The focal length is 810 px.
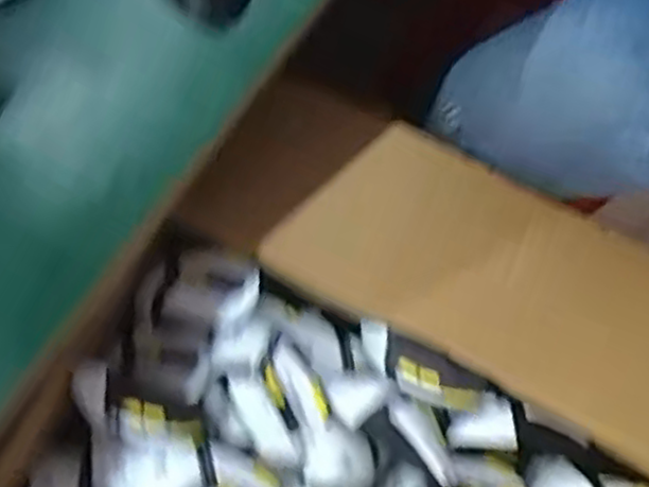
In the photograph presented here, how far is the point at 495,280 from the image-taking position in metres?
0.676

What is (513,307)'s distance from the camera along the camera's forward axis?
0.674 meters

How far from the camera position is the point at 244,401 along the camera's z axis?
634 mm

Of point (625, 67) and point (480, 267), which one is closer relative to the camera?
point (625, 67)

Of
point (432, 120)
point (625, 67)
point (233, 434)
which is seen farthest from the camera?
point (432, 120)

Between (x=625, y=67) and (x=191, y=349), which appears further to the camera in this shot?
(x=191, y=349)

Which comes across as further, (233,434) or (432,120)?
(432,120)

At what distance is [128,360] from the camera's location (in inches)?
26.41

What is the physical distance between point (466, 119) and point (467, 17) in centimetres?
17.1

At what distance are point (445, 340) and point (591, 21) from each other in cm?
26.5

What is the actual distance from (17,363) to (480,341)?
1.182 feet

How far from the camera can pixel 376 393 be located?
634 millimetres

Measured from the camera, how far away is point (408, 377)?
0.649 m

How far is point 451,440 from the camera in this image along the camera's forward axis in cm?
65.6

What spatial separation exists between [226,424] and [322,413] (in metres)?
0.080

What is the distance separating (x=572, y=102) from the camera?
2.045 ft

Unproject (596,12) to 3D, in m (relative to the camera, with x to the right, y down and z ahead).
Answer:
(0.198, -0.168, 0.598)

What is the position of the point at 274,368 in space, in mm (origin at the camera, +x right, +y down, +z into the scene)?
(-40, 98, 632)

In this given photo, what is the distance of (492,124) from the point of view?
0.697m

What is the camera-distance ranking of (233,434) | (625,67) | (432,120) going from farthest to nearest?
(432,120) → (233,434) → (625,67)

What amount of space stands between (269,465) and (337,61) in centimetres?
38.1

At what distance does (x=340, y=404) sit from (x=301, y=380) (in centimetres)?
3.6

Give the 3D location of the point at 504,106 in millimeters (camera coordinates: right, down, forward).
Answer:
(149, -114, 680)
